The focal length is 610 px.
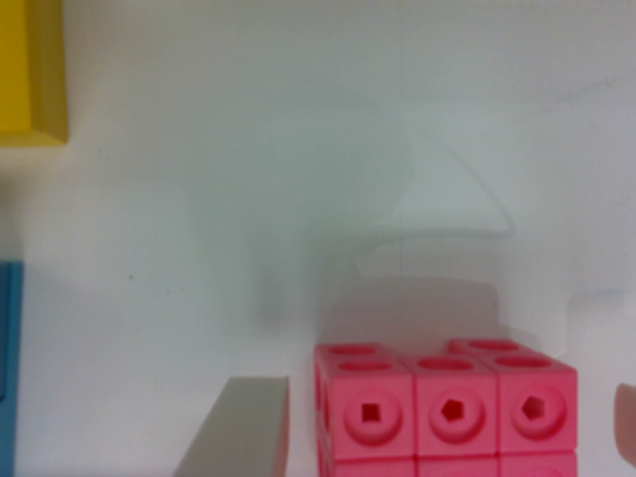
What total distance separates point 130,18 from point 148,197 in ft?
0.17

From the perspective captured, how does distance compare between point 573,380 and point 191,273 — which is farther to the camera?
point 191,273

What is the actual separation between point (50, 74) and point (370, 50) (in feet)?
0.29

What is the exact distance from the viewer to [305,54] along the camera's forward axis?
0.581ft

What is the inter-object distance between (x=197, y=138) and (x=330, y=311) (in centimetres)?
6.3

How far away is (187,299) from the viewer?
17.4 centimetres

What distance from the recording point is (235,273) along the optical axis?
6.90 inches

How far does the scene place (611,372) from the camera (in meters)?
0.19

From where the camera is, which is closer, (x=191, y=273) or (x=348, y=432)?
(x=348, y=432)

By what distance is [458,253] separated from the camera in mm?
182

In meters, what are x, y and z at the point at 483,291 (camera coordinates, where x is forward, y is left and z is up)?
(0.183, -0.049, -0.016)

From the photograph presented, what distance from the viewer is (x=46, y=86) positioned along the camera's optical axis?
15.3 cm

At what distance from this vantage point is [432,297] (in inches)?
7.14

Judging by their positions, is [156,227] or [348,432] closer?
[348,432]

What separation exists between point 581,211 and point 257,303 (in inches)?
3.99

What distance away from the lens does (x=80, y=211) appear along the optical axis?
0.17m

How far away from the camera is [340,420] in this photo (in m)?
0.14

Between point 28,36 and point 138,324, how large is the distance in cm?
7.9

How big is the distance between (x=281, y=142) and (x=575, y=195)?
0.296 ft

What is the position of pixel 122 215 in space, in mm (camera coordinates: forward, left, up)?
(172, 55, 6)

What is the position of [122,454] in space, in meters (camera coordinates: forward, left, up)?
(0.172, 0.055, -0.061)
